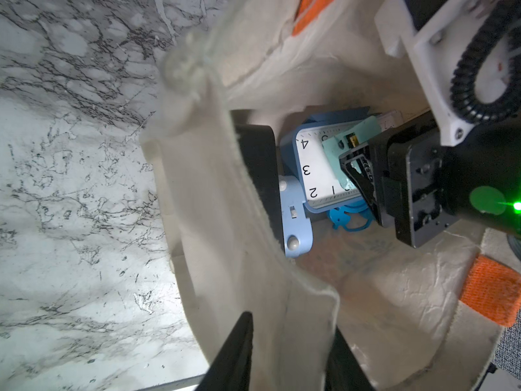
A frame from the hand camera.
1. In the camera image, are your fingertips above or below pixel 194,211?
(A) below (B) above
A
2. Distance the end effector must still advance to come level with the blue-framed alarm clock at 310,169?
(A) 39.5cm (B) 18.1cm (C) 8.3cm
B
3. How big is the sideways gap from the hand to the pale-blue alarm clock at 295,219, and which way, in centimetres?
right: 1.4cm
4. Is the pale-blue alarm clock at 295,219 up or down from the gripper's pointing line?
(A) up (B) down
B
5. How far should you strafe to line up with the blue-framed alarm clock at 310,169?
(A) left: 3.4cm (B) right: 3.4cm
B
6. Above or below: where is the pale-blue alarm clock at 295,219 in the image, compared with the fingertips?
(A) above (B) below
A
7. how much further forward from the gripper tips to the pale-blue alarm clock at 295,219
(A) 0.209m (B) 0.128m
B
